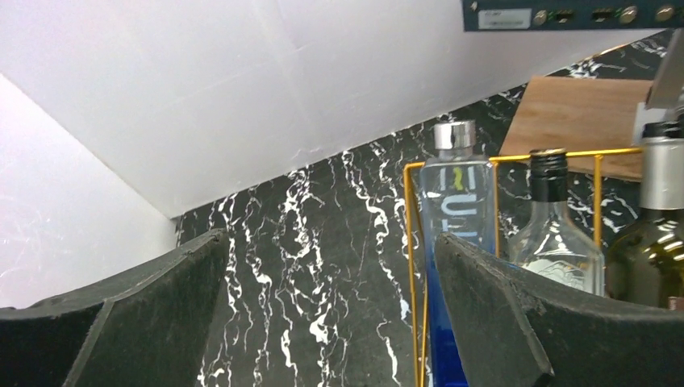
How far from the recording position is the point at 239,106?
2.037 ft

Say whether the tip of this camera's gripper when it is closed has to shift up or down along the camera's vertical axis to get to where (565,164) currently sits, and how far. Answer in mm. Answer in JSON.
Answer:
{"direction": "up", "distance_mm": 46}

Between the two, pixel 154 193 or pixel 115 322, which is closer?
pixel 115 322

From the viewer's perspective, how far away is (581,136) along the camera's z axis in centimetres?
55.3

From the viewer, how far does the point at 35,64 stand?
20.17 inches

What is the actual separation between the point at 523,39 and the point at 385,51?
26.2 centimetres

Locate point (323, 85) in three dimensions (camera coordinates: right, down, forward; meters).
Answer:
(-0.021, -0.199, 0.621)

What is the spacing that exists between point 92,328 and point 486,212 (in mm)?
304

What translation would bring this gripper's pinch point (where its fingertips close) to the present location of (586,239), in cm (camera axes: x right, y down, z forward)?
(21.7, 1.9, 14.5)

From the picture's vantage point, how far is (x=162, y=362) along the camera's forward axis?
0.310 ft

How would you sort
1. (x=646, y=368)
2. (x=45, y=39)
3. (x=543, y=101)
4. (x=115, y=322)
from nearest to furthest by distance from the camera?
(x=646, y=368) < (x=115, y=322) < (x=45, y=39) < (x=543, y=101)

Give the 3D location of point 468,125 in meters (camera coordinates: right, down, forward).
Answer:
(0.113, -0.061, 0.295)

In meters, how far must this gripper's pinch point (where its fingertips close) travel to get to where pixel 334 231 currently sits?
0.455

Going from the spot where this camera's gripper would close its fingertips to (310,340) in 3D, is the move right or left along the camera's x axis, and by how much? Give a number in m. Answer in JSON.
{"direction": "left", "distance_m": 0.034}

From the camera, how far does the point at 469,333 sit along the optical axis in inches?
4.39

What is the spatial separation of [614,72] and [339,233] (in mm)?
586

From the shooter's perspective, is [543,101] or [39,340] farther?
[543,101]

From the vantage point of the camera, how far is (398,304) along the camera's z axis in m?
0.488

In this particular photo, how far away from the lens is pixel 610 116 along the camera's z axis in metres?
0.559

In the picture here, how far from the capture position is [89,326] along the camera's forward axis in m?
0.066

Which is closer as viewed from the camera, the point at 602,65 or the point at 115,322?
the point at 115,322

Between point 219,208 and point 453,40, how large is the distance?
0.554 meters

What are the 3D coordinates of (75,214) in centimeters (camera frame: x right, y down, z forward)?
(-41.1, 2.7, 54.5)

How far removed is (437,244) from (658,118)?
584 mm

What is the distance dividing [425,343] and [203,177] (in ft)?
1.739

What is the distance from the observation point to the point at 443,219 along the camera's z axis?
309 mm

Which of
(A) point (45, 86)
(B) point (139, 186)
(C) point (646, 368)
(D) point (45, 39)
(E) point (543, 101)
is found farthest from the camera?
(B) point (139, 186)
